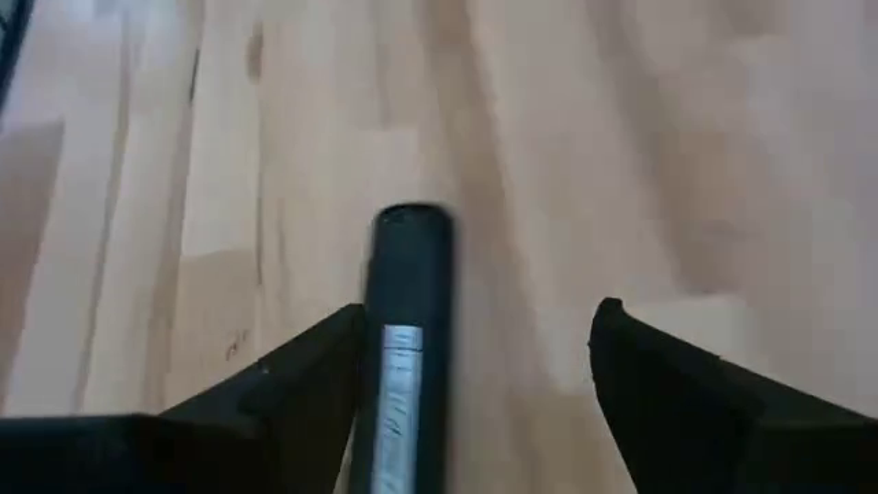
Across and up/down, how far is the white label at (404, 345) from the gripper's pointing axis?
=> 2.3 cm left, then 4.2 cm down
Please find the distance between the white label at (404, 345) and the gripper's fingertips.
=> Approx. 7.2 cm
